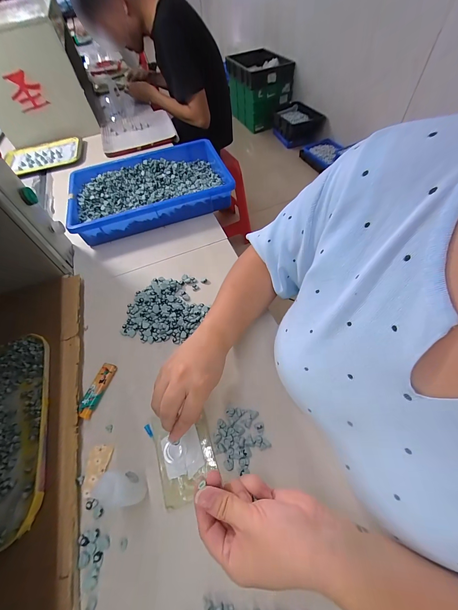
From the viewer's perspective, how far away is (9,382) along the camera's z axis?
0.37 metres

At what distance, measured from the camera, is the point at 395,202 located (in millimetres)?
194

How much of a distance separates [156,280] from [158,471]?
0.31 meters

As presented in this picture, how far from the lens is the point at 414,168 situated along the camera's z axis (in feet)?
0.61

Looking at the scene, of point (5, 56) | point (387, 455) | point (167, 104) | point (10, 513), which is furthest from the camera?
point (167, 104)

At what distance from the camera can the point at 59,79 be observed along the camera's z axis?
0.78m

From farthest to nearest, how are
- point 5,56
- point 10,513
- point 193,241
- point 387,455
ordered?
point 5,56 > point 193,241 > point 10,513 > point 387,455

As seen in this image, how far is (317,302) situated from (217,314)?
0.449ft

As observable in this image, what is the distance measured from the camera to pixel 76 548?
0.27 meters

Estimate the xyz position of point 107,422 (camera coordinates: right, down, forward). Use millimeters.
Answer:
(-170, 164, 343)

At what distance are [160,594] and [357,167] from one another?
0.46 metres

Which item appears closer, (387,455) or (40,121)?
(387,455)

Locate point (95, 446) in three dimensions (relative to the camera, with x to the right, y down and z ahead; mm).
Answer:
(-178, 189, 328)

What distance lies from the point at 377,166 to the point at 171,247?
414 millimetres

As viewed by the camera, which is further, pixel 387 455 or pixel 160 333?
pixel 160 333

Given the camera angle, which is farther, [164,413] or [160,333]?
[160,333]

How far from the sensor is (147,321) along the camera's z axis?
425 mm

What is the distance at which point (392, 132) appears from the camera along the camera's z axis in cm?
20.8

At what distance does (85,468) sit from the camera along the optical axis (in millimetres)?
315

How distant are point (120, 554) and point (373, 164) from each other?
0.46m

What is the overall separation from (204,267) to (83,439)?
1.087 ft

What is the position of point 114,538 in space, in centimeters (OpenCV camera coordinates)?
(-12.9, 26.4, 27.7)

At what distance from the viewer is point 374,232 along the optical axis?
0.21m
